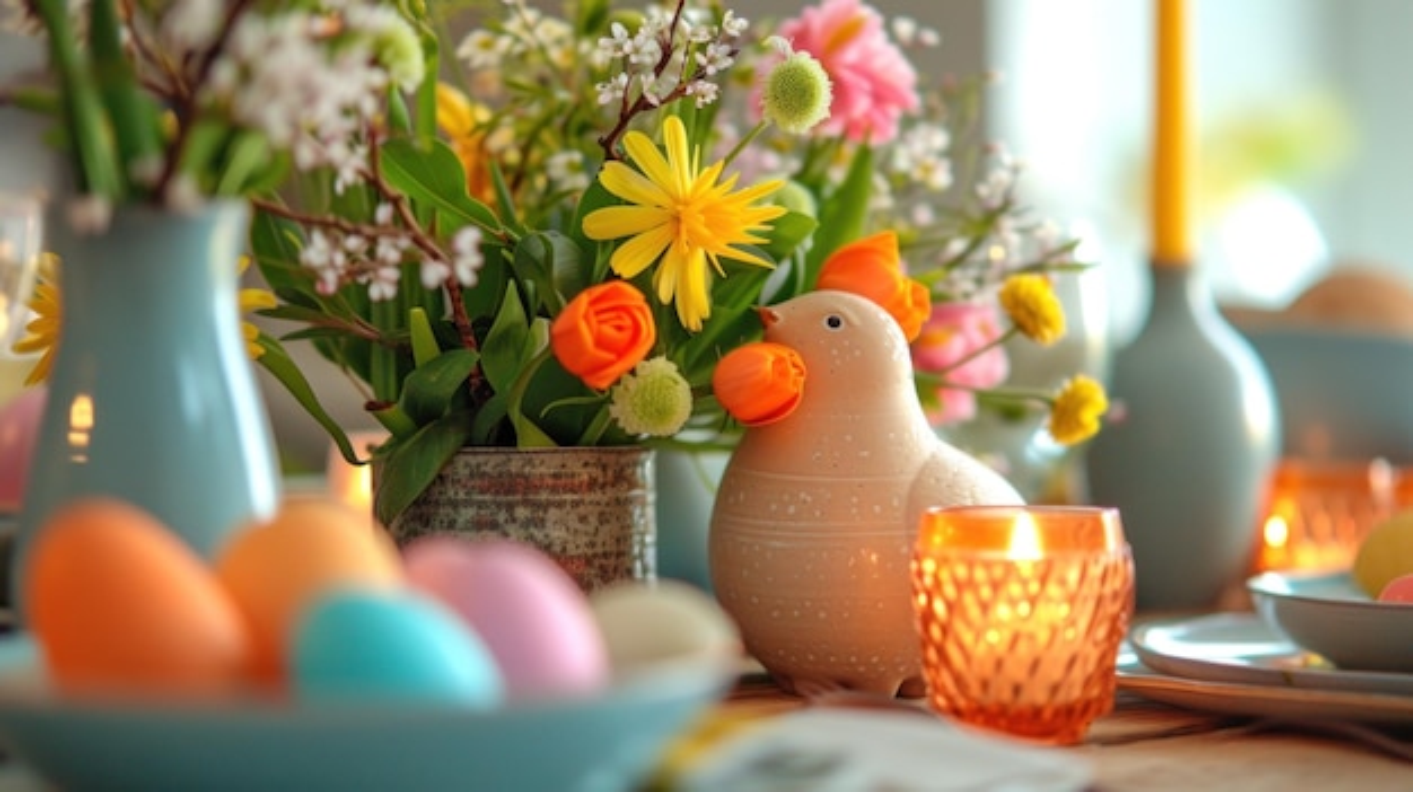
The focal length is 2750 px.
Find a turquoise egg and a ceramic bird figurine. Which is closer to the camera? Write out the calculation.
Turquoise egg: pixel (391, 650), depth ≈ 65.1 cm
Ceramic bird figurine: pixel (836, 504), depth ≈ 97.5 cm
Depths: 65.1 < 97.5
Closer to the camera: turquoise egg
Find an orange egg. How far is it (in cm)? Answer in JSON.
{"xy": [129, 605], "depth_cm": 66.7}
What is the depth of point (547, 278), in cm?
98.9
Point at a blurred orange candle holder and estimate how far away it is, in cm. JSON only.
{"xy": [1023, 614], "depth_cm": 89.2}
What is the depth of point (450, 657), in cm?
65.3
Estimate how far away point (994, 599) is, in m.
0.893
